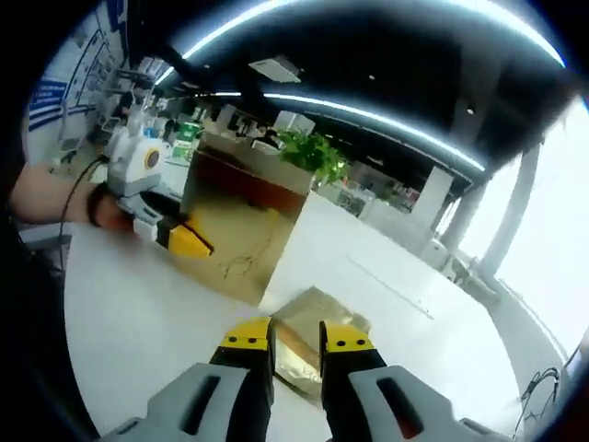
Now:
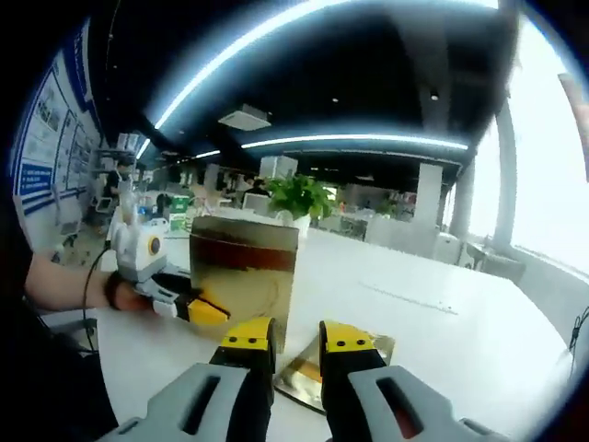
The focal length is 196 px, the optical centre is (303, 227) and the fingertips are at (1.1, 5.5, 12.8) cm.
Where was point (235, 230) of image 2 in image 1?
[245, 156]
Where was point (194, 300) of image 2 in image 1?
[179, 226]
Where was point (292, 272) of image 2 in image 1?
[293, 221]
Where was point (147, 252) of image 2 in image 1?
[142, 165]
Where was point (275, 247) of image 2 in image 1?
[284, 185]
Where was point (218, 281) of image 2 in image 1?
[210, 210]
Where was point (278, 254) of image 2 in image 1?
[284, 194]
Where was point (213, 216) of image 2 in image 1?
[224, 138]
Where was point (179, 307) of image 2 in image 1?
[160, 230]
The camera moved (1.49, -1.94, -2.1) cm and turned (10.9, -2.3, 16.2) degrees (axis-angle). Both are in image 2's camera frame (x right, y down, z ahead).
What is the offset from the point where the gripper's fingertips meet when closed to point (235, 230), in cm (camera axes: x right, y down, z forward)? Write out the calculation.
In image 1: (245, 156)
Lens distortion: too large to triangulate
Estimated depth: about 19.7 cm
Right of the camera: about -7.2 cm
Down from the camera: about 0.3 cm
Offset = (right, down, depth) - fingertips = (-7.2, 0.3, 19.7) - (1.1, 5.5, 12.8) = (-8.3, -5.2, 6.9) cm
Between the fingers? no
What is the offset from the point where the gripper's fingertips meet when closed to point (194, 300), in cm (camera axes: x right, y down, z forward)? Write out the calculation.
In image 1: (179, 226)
Lens distortion: too large to triangulate
Estimated depth: about 20.1 cm
Right of the camera: about -13.4 cm
Down from the camera: about 9.0 cm
Offset = (right, down, depth) - fingertips = (-13.4, 9.0, 20.1) - (1.1, 5.5, 12.8) = (-14.5, 3.5, 7.3) cm
Between the fingers? no
